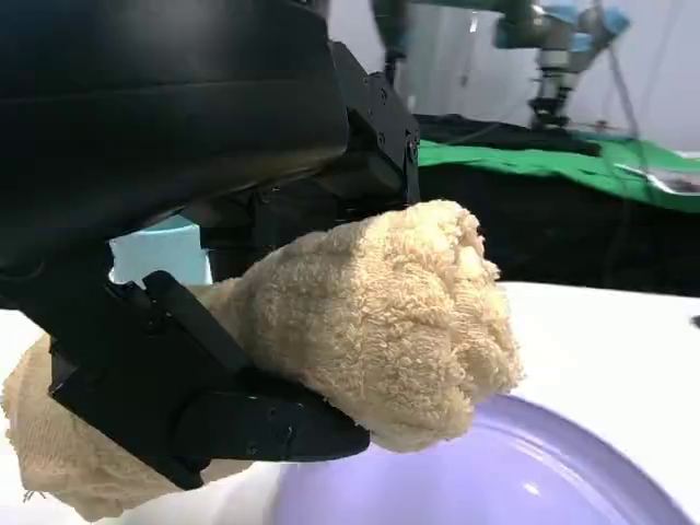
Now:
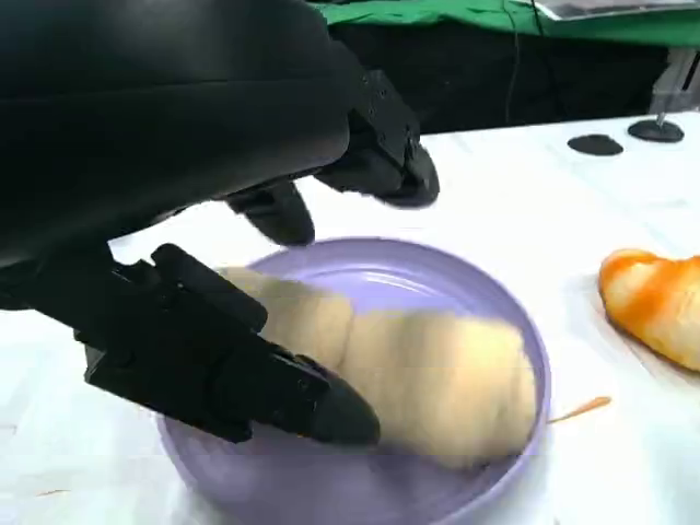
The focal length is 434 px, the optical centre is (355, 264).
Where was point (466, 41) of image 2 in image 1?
[573, 198]
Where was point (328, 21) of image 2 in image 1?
[442, 160]
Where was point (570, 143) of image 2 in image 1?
[692, 320]
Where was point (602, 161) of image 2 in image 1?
out of view
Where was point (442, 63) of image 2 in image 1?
[545, 215]
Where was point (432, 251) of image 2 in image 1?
[563, 427]
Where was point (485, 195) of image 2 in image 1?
[605, 365]
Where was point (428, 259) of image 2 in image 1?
[557, 436]
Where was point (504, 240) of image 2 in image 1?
[637, 427]
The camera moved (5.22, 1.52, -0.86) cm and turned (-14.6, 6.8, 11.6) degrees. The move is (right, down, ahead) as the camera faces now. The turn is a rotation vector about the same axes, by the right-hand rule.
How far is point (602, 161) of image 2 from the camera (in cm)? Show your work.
Match in image 1: out of view, so can't triangulate
Depth ≈ 45.4 cm
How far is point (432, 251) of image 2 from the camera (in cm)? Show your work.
Match in image 1: (563, 427)
Lens distortion: small
With the camera's turn undone = (563, 427) rotated by (14.6, -6.8, -11.6) degrees = (510, 270)
Disparity in x = 510 - 432 = 78 px
Pixels from centre = 510 - 355 = 155 px
Depth = (focal length * move right - pixels from centre * move ahead) / disparity = (434 * 5.22 - 155 * (-0.86)) / 78 = (2265.48 - (-133.3)) / 78 = 2398.78 / 78 = 30.8 cm
